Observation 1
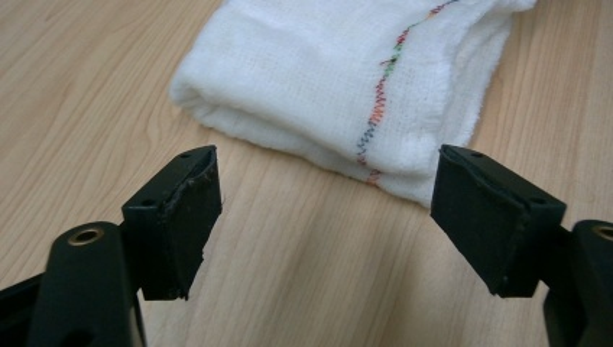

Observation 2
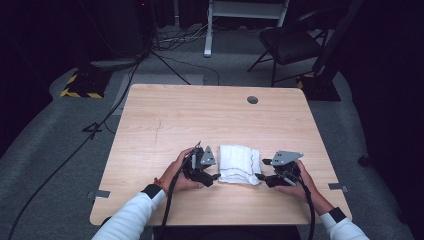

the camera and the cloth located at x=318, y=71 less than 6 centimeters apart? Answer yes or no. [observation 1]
No

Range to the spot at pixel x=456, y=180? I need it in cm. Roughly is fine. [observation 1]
9 centimeters

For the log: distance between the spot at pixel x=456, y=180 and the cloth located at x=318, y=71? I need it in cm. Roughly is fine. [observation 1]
8 centimeters

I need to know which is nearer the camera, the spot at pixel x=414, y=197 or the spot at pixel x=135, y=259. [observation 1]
The spot at pixel x=135, y=259

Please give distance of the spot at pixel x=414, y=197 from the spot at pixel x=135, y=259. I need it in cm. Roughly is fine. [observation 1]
11 centimeters

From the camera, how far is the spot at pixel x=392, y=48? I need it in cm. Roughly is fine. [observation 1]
14 centimeters

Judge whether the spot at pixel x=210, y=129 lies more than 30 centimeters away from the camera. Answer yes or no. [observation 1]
No

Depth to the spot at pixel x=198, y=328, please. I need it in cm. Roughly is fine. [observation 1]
13 centimeters

